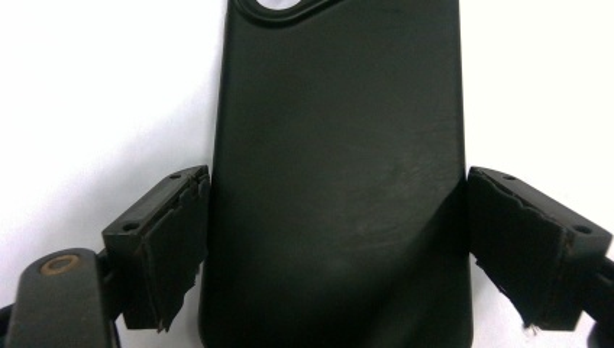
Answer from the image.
1. Can you tell how far the case at <341, 109> is from the camera in millimetres?
98 mm
2. i need the depth for the surface at <222, 315>
Use millimetres.
93 mm
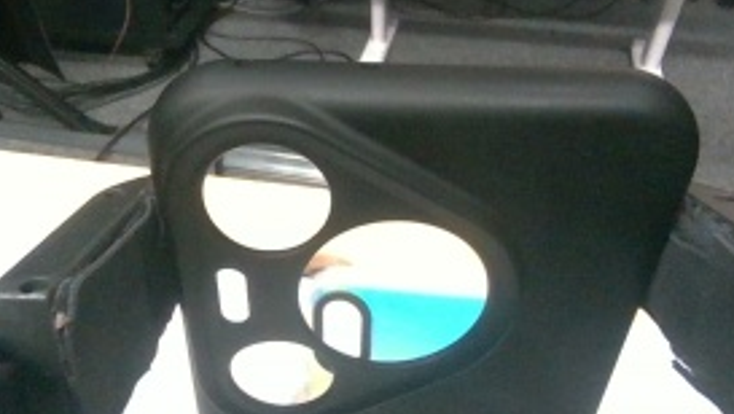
3. Can you tell how far the surface at <380, 100> is from the camera in millimetres?
75 mm
4. i need the depth for the surface at <98, 47>
Use millimetres.
1464 mm
